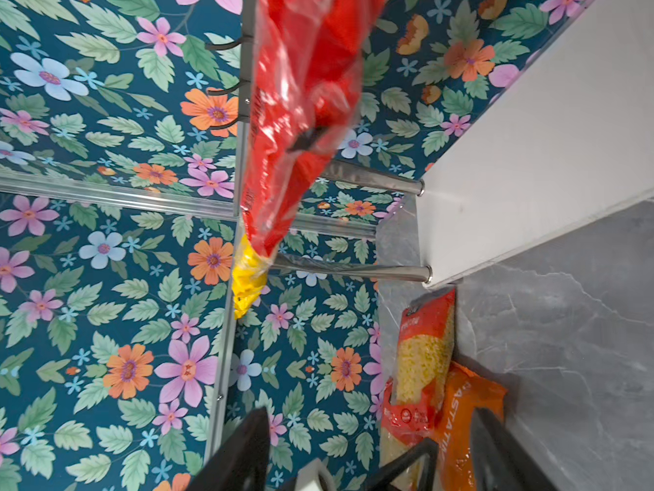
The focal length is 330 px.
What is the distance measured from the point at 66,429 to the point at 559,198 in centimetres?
94.1

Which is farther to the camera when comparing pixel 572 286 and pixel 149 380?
pixel 149 380

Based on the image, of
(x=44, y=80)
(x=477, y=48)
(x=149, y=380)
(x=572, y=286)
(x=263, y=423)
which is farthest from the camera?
(x=149, y=380)

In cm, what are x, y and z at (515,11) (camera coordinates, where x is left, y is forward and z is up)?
(-26.0, 41.5, 30.1)

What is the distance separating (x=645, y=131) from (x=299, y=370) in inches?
32.38

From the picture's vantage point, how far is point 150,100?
0.59m

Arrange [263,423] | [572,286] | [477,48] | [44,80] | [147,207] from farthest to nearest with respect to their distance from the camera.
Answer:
[147,207] → [44,80] → [477,48] → [572,286] → [263,423]

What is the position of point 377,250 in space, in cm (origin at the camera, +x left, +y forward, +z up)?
(-15.4, 94.9, -1.4)

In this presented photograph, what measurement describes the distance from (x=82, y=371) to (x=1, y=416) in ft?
0.42

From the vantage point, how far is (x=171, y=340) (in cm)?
82.5

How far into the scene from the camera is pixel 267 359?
2.868ft

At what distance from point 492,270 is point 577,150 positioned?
0.747 ft

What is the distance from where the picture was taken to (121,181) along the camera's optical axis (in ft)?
2.72

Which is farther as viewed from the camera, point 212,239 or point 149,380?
point 212,239

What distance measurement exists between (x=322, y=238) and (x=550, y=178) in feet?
2.42

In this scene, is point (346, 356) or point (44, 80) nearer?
point (44, 80)

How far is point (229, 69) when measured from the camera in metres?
0.53

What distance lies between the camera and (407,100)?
22.51 inches

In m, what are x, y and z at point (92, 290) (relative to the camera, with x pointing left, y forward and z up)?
(0.521, 0.817, -0.093)

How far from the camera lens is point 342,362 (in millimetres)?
918

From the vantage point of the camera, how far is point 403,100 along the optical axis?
57.3 cm

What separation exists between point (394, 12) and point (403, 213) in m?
0.45

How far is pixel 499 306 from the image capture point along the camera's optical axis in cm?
47.2
